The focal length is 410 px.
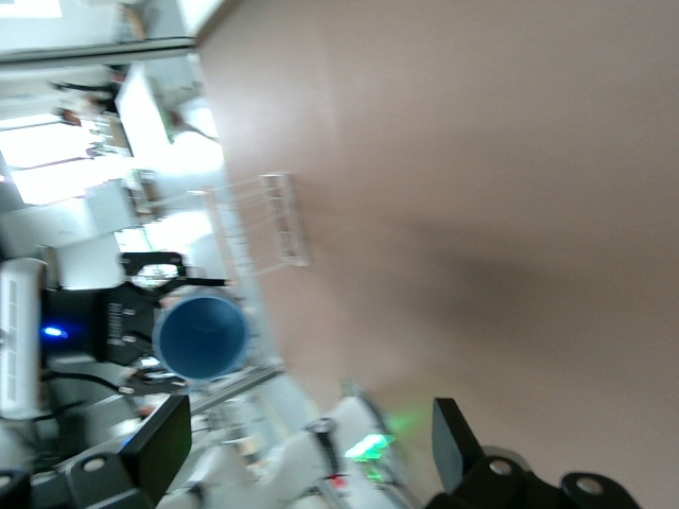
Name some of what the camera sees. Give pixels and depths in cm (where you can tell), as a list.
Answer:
- cup (203, 336)
- rack (259, 224): 122.4 cm

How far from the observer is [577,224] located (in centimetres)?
38.9

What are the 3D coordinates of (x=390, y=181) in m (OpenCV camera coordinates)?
(0.073, -0.111, 0.616)

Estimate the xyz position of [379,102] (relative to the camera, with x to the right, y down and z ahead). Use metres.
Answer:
(0.052, -0.216, 0.576)

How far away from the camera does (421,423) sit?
0.787m

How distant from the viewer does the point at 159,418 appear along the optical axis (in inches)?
5.09

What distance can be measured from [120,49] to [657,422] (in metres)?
1.382

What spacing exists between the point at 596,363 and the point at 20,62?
1.359m

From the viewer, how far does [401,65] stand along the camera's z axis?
51.6 centimetres

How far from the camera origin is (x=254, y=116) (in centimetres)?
97.7

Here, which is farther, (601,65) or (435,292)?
(435,292)

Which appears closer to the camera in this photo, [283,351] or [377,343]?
[377,343]

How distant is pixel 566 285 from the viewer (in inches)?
16.64

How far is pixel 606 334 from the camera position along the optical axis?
0.401 metres

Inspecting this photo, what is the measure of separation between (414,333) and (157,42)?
1.095 metres

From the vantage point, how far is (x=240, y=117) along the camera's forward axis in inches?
41.62

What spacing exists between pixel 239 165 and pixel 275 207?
23.6 centimetres

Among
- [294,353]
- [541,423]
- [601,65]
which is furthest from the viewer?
[294,353]
